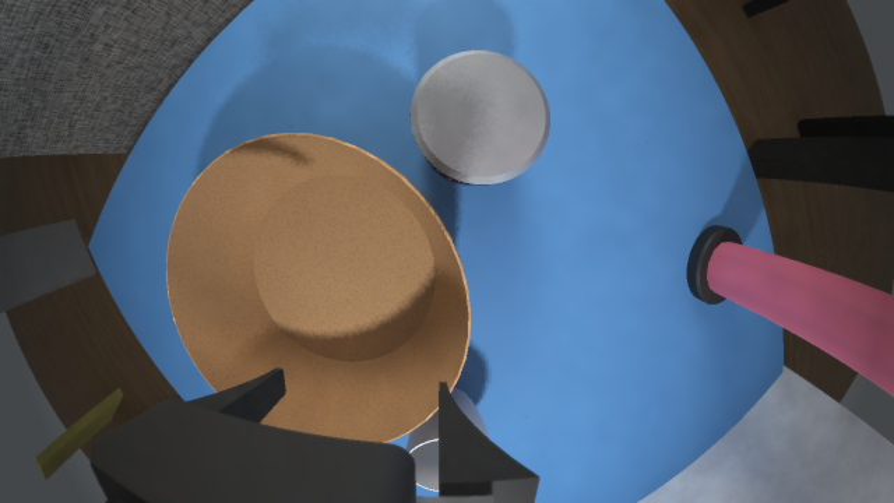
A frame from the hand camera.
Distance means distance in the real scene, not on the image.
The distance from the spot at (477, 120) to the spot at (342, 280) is 191 mm.
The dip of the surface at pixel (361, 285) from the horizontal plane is 0 degrees.
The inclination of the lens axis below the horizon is 78 degrees.
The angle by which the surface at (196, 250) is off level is 84 degrees.
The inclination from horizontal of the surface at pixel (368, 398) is 78 degrees.
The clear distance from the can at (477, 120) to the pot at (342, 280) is 15 mm.
